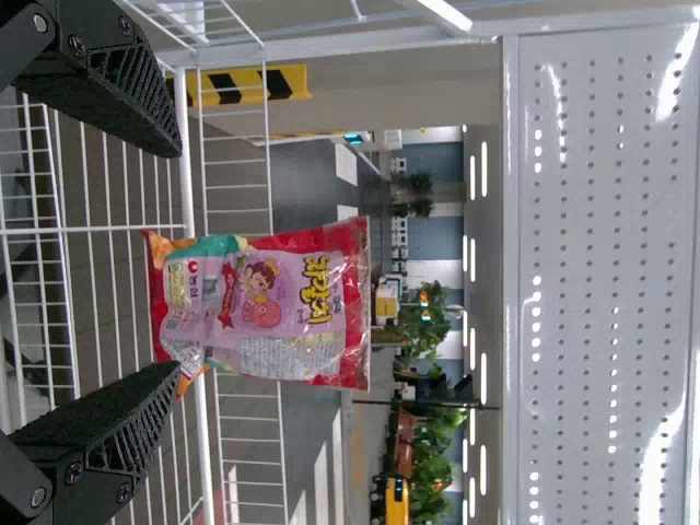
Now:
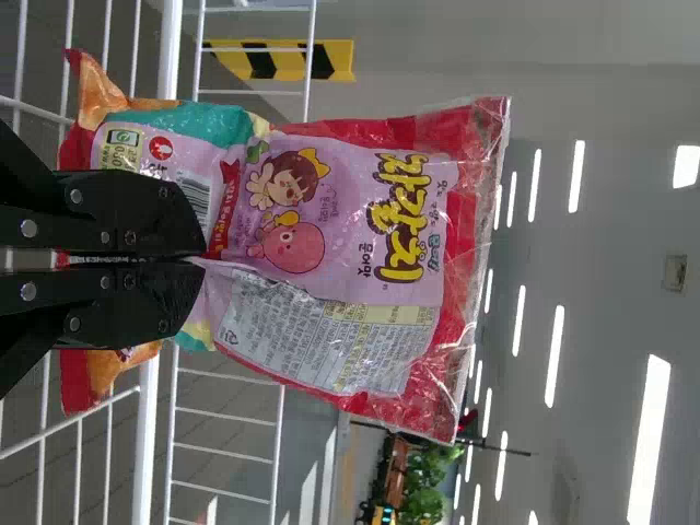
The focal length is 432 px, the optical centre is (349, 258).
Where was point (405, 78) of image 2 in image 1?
[355, 91]
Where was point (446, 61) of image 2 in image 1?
[388, 75]
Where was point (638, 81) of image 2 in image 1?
hidden
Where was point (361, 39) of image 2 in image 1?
[313, 62]
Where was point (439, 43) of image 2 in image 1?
[380, 59]
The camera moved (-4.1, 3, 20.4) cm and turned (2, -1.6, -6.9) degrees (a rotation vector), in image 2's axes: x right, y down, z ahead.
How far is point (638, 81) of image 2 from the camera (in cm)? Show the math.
Match in image 1: hidden, so can't triangulate
Depth by eye: about 119.7 cm
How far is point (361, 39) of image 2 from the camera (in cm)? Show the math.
Match in image 1: (313, 62)
Lens distortion: small
Without the rotation = (313, 62) rotated by (-2, 1.6, 6.9) degrees = (348, 78)
Shift in y = 78 - 39 = 39 px
Pixels from centre = 78 - 258 = -180 px
Depth = (focal length * move down - pixels from centre * move ahead) / shift = (432 * 3 - (-180) * 20.4) / 39 = (1296 - (-3672)) / 39 = 4968 / 39 = 127.4 cm
